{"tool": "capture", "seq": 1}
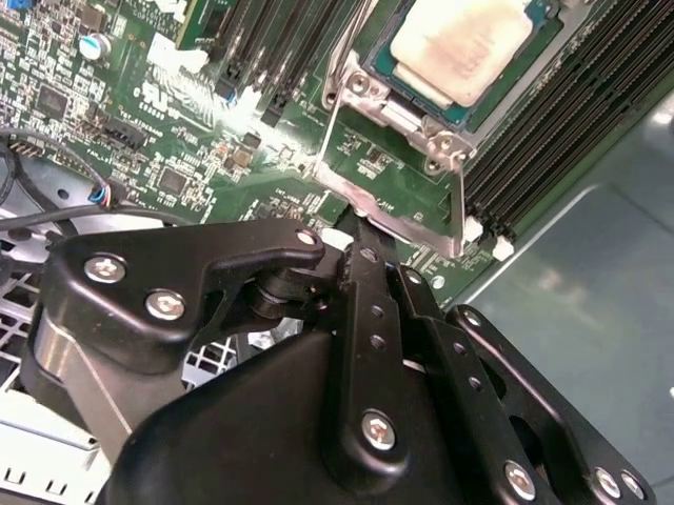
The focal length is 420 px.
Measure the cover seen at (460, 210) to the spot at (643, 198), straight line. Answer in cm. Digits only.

7.1

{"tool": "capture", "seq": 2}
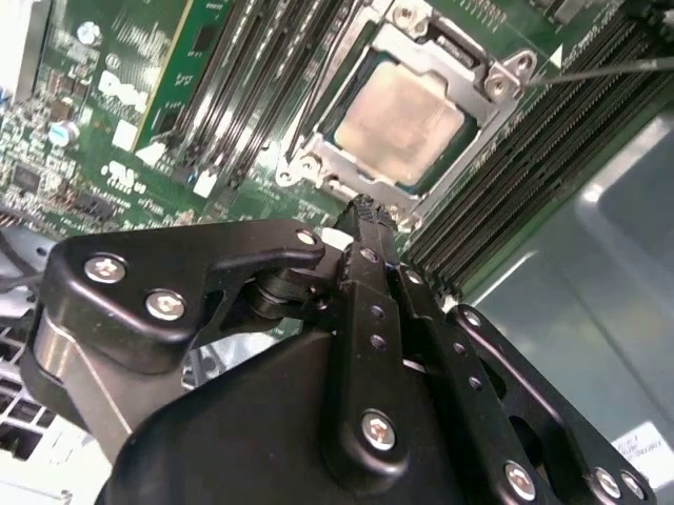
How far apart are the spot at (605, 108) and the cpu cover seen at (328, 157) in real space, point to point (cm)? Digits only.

11.7

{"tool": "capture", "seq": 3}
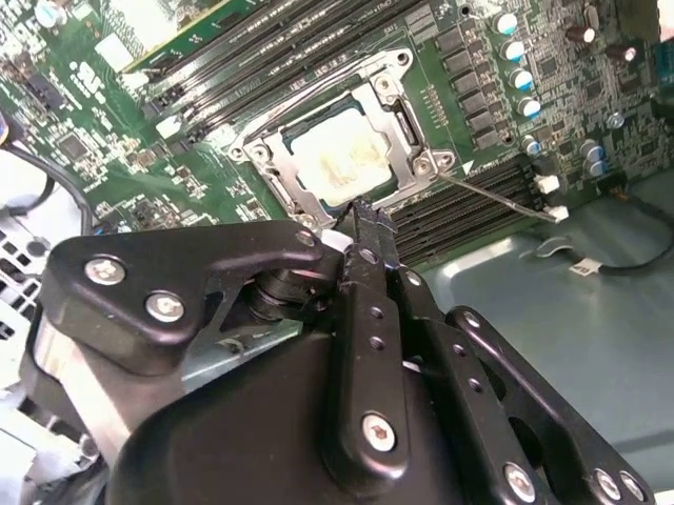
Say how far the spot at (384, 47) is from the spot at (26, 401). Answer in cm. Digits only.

26.3

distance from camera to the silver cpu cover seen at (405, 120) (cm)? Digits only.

20.4

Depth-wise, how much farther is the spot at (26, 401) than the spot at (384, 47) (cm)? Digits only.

3.8

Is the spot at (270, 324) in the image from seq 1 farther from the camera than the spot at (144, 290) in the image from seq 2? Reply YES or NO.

YES

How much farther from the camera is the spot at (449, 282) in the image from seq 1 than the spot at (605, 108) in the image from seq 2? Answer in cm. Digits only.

6.1

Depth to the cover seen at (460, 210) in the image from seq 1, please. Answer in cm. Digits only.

19.1

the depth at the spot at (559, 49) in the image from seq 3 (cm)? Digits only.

18.9

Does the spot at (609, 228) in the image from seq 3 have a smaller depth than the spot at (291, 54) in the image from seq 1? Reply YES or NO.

NO

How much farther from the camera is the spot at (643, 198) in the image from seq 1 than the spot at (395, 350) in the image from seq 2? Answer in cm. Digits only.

8.3

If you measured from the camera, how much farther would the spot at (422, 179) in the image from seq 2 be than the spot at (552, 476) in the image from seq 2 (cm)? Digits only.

10.1

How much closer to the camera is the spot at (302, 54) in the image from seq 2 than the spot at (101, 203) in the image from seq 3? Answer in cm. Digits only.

7.4

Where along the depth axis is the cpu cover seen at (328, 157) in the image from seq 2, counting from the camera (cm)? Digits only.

18.0

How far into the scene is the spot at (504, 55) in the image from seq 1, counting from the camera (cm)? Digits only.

16.0

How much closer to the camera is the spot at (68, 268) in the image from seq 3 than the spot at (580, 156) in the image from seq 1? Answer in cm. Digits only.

12.4

